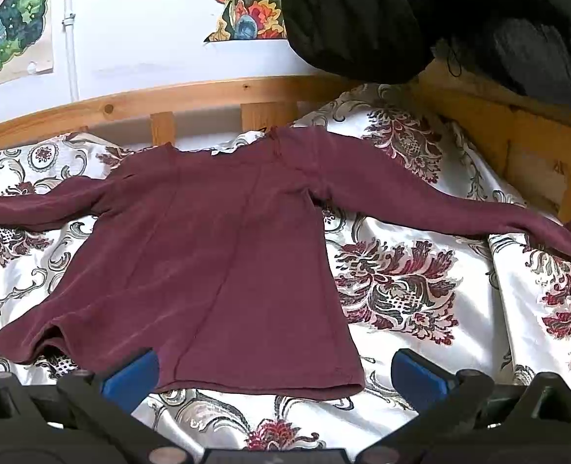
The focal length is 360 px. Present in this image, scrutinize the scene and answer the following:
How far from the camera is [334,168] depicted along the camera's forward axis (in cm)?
56.0

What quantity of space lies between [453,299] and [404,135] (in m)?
0.343

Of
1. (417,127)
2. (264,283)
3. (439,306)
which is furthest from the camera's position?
(417,127)

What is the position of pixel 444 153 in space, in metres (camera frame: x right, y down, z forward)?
(0.277, -0.141, 0.581)

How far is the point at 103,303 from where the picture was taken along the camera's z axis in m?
0.368

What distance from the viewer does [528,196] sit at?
496 mm

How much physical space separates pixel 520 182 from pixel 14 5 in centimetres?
110.8

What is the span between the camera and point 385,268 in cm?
42.5

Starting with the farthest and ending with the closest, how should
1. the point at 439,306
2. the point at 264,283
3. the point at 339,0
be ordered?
the point at 339,0
the point at 264,283
the point at 439,306

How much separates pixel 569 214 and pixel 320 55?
17.48 inches

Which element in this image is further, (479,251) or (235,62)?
(235,62)

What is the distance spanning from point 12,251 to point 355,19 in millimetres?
625

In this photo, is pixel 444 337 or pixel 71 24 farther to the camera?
pixel 71 24

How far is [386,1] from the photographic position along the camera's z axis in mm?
430

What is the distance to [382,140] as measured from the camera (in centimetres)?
57.6

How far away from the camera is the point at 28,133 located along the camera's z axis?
2.063ft

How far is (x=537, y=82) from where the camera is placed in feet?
1.185

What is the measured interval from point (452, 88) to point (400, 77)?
0.149m

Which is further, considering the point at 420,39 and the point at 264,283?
the point at 420,39

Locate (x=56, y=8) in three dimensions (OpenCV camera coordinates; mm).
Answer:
(-508, -523, 583)

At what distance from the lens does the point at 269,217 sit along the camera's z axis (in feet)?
1.662

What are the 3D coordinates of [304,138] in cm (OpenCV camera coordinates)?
(3.4, -17.0, 64.1)

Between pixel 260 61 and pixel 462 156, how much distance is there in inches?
19.03
